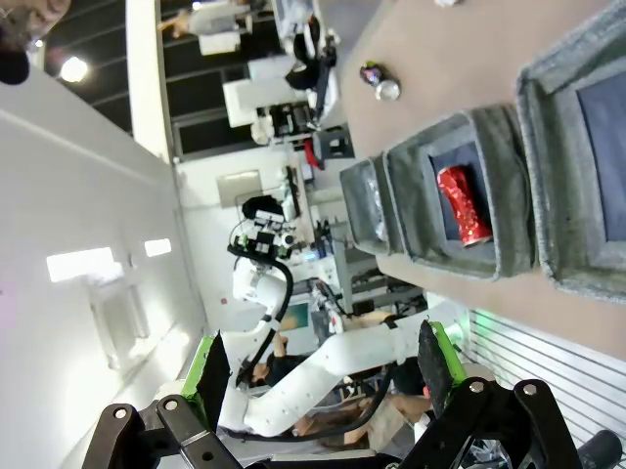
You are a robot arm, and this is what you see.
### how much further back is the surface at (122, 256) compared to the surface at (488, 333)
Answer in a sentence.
It's 7.1 feet deeper.

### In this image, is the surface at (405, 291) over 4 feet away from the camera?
Yes.

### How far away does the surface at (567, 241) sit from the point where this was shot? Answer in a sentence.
That's 1.0 feet.

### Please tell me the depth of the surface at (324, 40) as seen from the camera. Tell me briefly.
Close to 4.9 feet.

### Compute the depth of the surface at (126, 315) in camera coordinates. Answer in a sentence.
I'd estimate 9.1 feet.

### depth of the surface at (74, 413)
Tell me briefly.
5.3 feet or so.

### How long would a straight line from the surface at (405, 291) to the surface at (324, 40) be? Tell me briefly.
About 5.9 feet.

